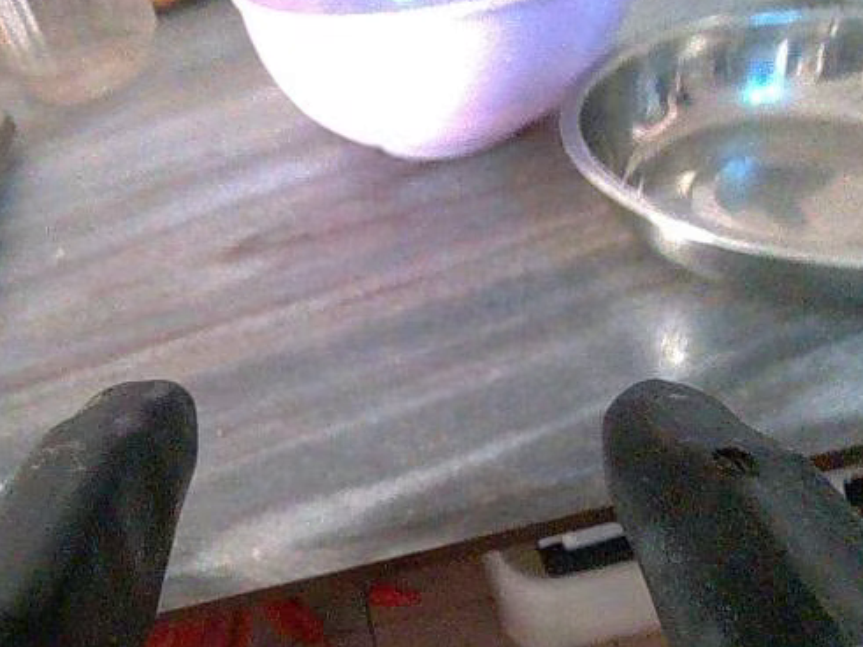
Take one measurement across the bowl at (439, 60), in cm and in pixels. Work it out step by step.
Real size ≈ 10.3 cm
Edges: (261, 60), (596, 60)
Size in pixels = 596 − 261 = 335 px
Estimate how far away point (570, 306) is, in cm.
18.5
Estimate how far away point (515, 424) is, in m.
0.16
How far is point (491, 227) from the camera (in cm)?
21.5
